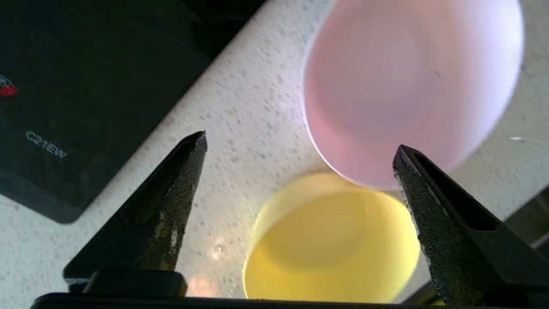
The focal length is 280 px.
### How far into the scene is the point at x=455, y=151, counting from the camera in millimeters? Number only.
171

### How far away from the viewer does the point at x=446, y=117 sit in millimeters? Number only.
181

### The point at x=113, y=30 vs the point at x=149, y=257: is the first one farther from the camera? True or false?
true

### Distance of the point at x=255, y=73 from the lens in millimeters? Number only.
172

### closer to camera: the point at x=255, y=215 or the point at x=466, y=15?
point at x=466, y=15

### Please estimate how far the point at x=255, y=215 lies from the point at x=446, y=117. I need it in millimeters. Number only.
148

